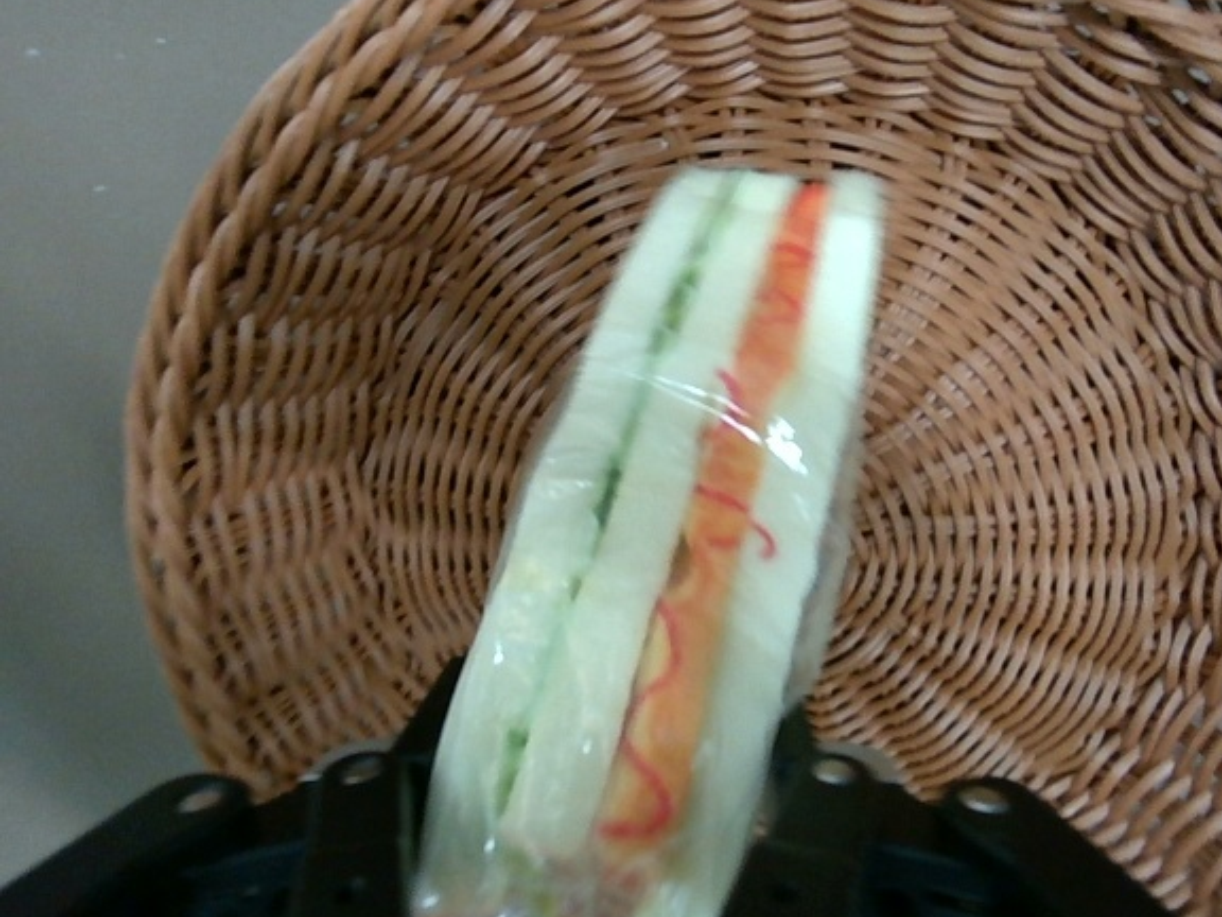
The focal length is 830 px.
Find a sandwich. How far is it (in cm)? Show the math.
Position in the image: (679, 529)
Opposite edges: (518, 513), (830, 618)
Size in the image = √((830 - 518)² + (618 - 513)²) = 329 px
Actual size ≈ 5.3 cm
Depth = focal length · actual size / size in the image = 830 · 5.3 / 329 = 13.4 cm
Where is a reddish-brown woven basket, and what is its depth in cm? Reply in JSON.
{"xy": [1061, 338], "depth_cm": 19.7}
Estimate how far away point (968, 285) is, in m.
0.20
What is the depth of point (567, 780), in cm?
11.3
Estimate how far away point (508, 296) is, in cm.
21.0
